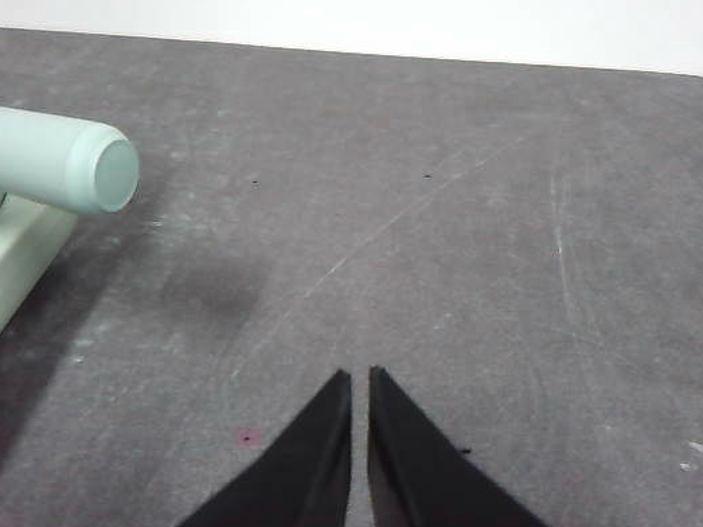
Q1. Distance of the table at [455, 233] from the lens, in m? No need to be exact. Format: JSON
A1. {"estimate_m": 0.39}

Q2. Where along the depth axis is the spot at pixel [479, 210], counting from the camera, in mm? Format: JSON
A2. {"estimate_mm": 413}

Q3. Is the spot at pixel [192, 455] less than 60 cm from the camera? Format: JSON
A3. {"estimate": true}

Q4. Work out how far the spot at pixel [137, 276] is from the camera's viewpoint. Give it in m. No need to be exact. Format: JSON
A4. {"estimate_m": 0.33}

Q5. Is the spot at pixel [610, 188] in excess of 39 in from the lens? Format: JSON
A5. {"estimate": false}

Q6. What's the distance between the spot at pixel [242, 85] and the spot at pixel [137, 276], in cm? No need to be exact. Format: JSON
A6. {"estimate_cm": 30}

